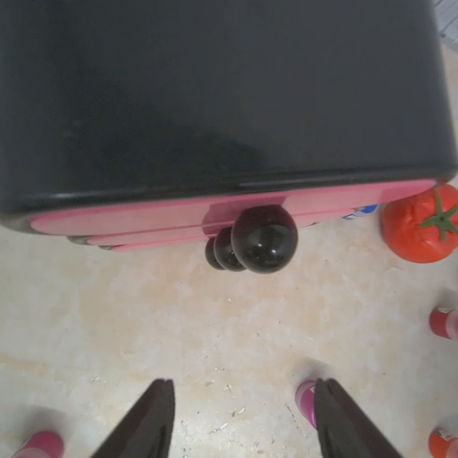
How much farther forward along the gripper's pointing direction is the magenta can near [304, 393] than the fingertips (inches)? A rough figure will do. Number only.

4

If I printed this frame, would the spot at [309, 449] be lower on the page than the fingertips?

yes

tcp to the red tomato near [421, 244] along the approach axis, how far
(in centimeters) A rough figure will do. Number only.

16

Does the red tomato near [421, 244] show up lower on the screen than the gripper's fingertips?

no

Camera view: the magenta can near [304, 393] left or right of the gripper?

right

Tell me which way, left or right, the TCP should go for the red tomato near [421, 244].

right

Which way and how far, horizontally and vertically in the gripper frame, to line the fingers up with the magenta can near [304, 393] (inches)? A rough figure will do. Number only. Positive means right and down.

[3, 6]

